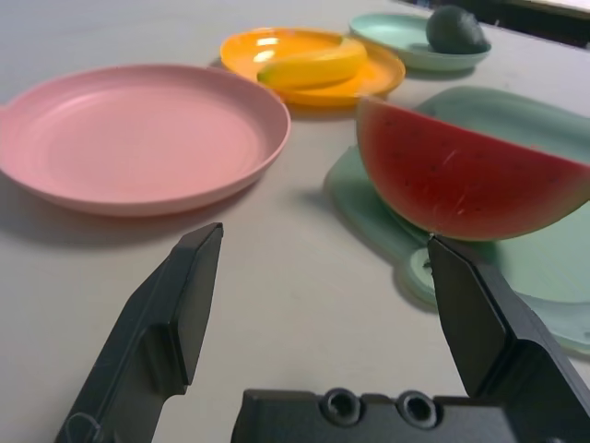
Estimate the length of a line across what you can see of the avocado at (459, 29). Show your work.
True span ≈ 7.6 cm
Opposite edges: (426, 29), (482, 29)
Span in pixels = 482 - 426 = 56 px
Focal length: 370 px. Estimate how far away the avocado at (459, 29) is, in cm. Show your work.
Depth = focal length * true span / span in pixels = 370 * 7.6 / 56 = 50.2 cm
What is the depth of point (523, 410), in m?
0.08
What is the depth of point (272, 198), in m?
0.25
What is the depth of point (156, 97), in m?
0.32
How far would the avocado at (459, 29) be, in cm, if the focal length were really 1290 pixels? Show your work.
Depth = focal length * true span / span in pixels = 1290 * 7.6 / 56 = 175.1 cm
